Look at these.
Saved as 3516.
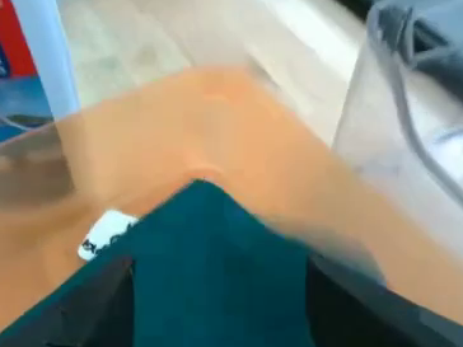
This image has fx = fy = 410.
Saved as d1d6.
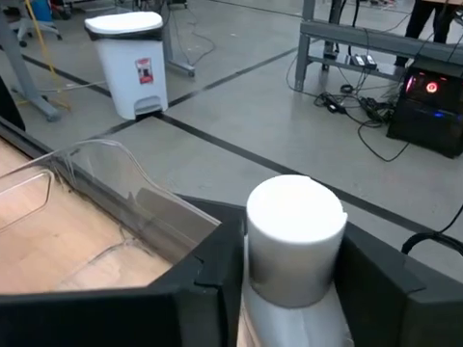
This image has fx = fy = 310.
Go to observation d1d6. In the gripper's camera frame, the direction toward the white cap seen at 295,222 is up.
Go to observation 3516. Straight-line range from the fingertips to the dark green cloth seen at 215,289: 3.7 inches.
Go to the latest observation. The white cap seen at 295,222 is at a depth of 2.9 inches.
